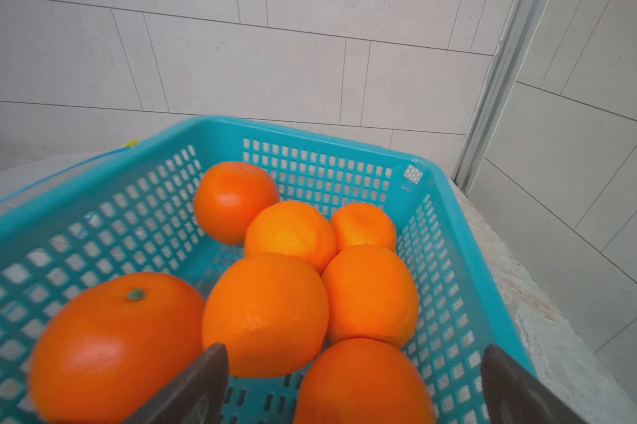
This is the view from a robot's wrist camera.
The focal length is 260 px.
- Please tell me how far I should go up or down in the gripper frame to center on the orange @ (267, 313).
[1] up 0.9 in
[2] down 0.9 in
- 2
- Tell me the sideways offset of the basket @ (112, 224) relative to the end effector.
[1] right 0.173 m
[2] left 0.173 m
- 2
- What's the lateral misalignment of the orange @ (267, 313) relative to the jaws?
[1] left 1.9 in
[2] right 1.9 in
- 1
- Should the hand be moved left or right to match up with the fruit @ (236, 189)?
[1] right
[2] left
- 2
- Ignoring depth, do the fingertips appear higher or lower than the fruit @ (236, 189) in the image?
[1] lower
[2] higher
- 1
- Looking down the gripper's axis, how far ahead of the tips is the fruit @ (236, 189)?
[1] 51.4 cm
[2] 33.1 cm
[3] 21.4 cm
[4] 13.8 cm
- 4
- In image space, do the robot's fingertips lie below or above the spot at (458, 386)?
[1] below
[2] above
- 2
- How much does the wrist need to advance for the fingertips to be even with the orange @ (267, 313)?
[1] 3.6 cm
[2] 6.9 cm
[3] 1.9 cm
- 1
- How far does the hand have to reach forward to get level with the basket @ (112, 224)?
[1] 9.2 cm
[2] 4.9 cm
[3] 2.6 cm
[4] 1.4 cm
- 1
